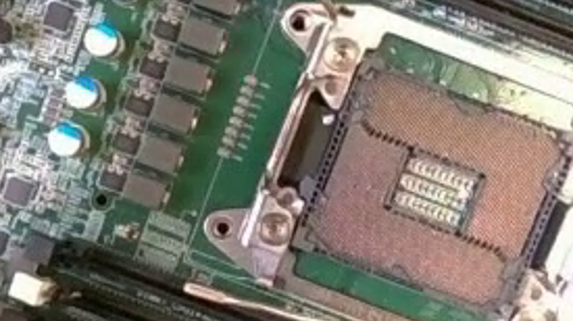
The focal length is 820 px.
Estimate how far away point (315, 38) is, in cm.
20.4
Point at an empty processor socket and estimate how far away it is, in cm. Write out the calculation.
Location: (442, 184)
Endpoints: (325, 150), (543, 229)
Size in the image = √((543 - 325)² + (229 - 150)²) = 232 px
True size ≈ 5.9 cm
Distance from the camera = focal length · true size / size in the image = 820 · 5.9 / 232 = 20.9 cm
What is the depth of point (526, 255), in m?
0.209
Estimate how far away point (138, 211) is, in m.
0.216
